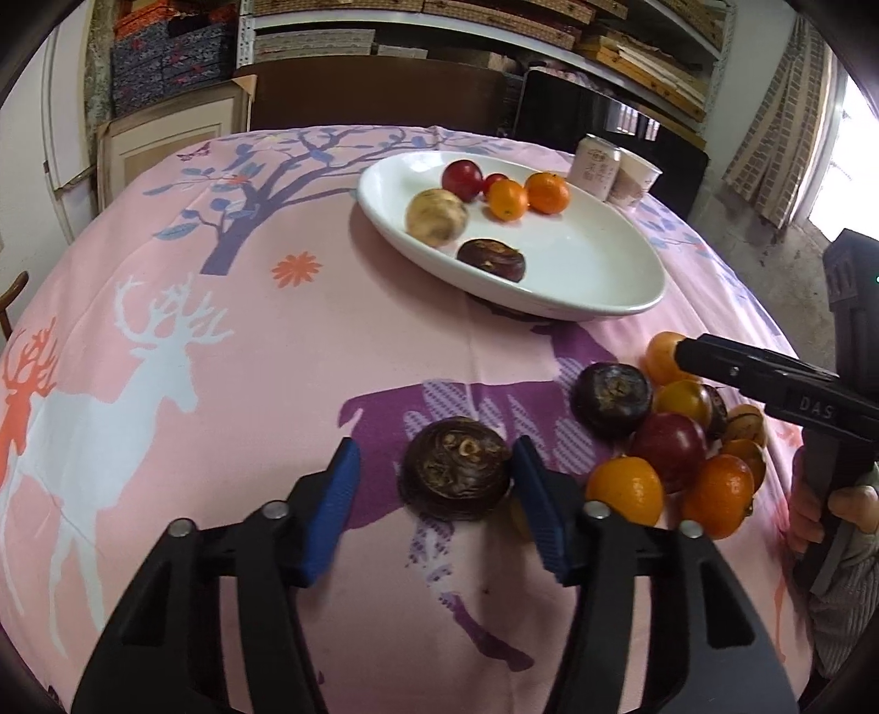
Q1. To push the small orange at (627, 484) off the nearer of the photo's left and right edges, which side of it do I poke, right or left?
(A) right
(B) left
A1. B

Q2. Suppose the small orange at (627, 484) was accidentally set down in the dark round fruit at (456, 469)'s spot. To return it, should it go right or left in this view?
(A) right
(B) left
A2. A

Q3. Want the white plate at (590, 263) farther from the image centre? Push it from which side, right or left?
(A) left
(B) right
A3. A

